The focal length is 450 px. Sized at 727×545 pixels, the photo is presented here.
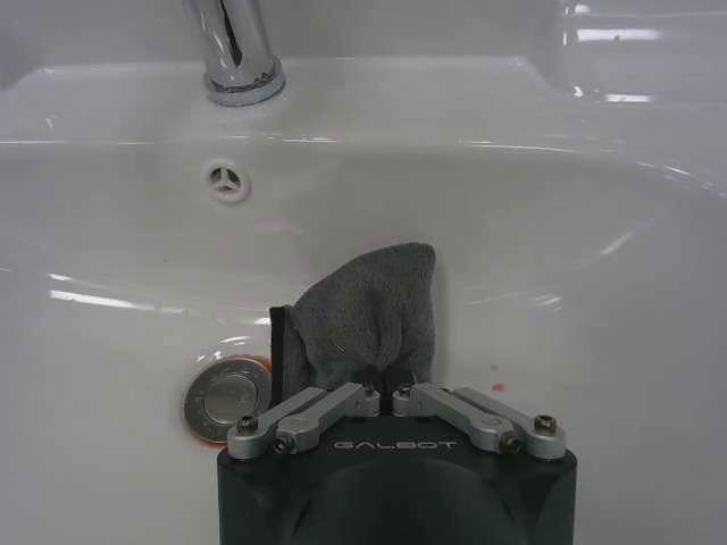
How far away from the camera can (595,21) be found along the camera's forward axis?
26.2cm

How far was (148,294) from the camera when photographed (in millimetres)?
316

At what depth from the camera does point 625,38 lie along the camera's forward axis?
0.848 ft

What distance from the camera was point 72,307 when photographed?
1.044ft
